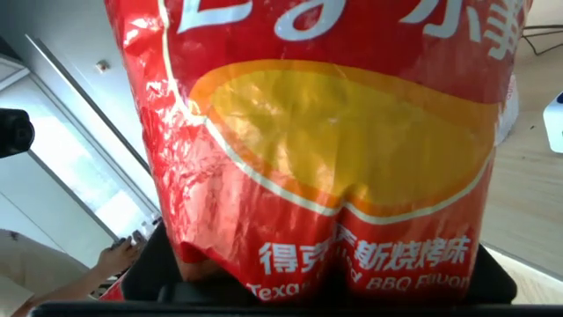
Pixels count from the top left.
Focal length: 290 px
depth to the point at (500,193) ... 0.312m
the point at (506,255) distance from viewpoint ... 0.261m
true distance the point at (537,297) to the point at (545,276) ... 0.059m
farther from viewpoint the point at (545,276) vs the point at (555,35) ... the point at (555,35)
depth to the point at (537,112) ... 0.369m
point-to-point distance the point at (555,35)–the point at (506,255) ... 0.473m
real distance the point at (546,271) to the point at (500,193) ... 0.101m
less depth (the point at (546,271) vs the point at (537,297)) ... the point at (546,271)
